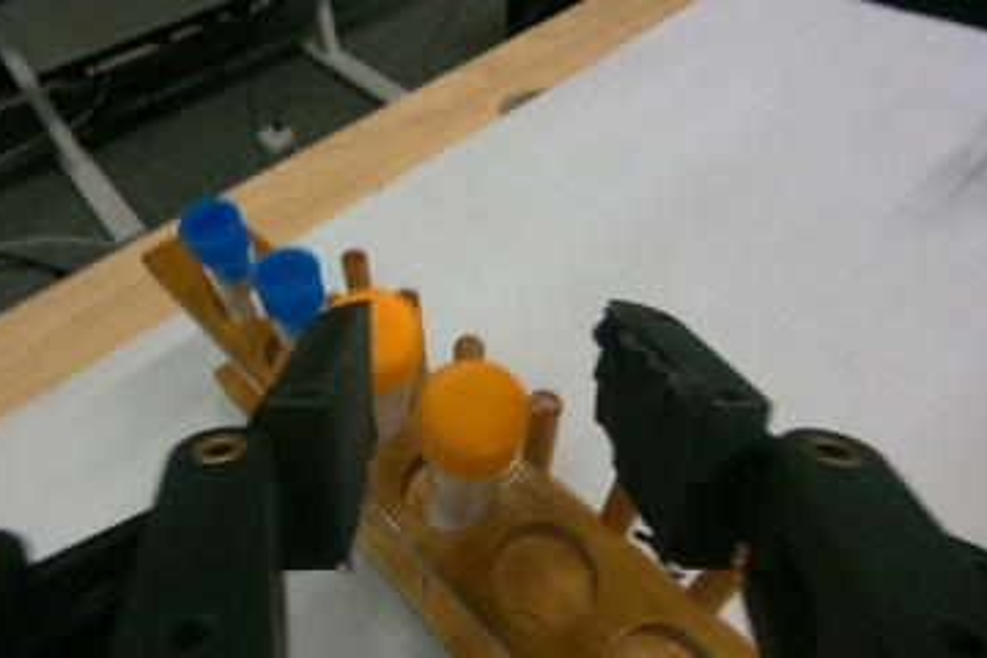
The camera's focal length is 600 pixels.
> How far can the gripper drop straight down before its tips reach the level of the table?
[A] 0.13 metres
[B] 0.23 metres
[A]
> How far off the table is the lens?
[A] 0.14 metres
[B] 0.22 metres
[B]
